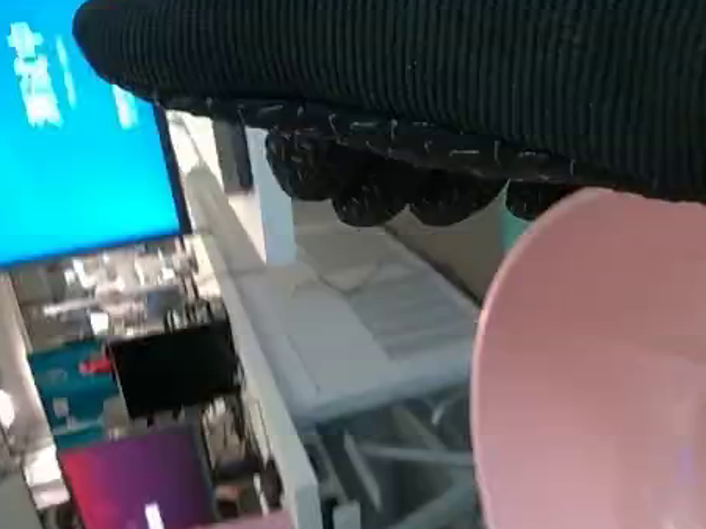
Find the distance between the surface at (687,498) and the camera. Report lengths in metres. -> That's 0.175 m.
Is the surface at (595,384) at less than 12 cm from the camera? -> No
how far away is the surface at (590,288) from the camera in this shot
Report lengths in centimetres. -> 15.8 cm from the camera.
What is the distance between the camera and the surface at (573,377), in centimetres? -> About 17.4 cm from the camera.
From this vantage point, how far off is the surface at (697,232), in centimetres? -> I'd estimate 14.0 cm.
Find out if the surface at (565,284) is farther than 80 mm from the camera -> Yes
